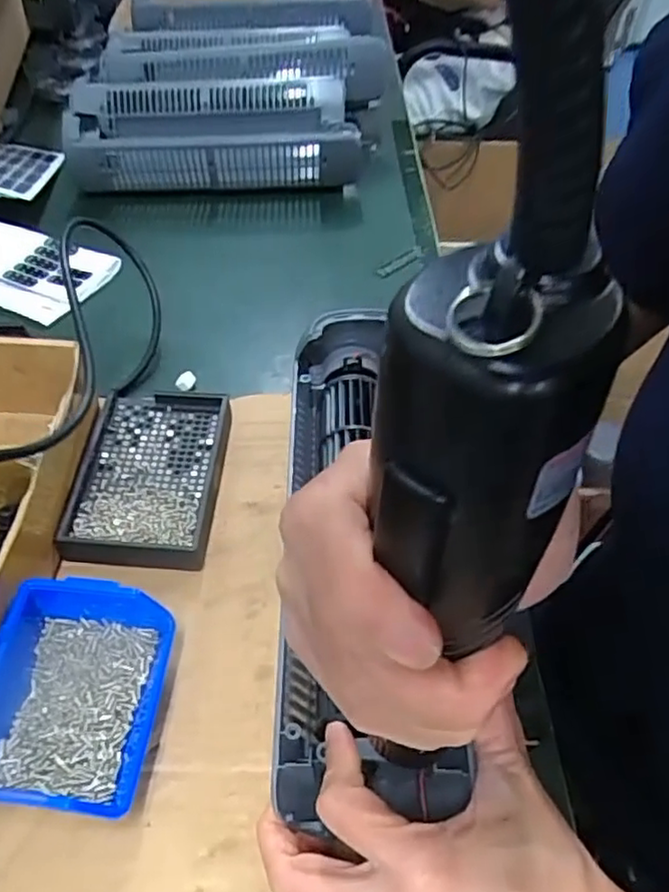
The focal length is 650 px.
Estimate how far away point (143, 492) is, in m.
0.43
